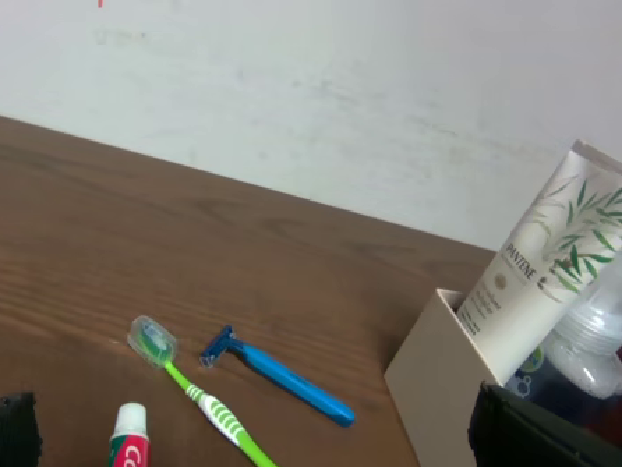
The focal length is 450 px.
| side shift to align with the white tube seen at (557, 265) | right: 0.17 metres |
| the white tube seen at (557, 265) forward distance from tips along the gripper's pointing direction | 0.15 metres |
